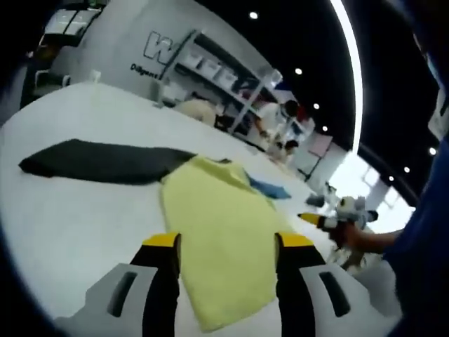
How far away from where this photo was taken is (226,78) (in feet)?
6.780

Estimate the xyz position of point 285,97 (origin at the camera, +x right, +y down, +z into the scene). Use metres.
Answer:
(1.738, -2.138, 3.861)

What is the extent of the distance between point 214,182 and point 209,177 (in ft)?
0.065

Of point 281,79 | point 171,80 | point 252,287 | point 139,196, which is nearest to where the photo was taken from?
point 252,287

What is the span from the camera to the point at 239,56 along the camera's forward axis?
2.464 metres

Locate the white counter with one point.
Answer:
(77, 225)

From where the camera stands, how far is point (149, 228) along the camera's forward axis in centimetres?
16.8

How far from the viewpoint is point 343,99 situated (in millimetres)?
2687

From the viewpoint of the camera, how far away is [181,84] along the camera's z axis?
89.64 inches

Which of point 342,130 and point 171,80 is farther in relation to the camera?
point 342,130

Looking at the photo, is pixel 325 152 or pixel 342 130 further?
pixel 342 130

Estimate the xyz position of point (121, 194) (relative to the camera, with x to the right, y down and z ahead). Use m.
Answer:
(-0.159, 0.038, 0.180)

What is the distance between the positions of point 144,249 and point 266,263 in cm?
22.5

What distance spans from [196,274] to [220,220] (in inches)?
5.04

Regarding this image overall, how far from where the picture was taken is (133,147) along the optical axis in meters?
0.292

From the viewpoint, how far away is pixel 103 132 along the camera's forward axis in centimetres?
26.0

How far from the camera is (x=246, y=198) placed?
415 mm

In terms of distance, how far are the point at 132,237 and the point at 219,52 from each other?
274.9 cm
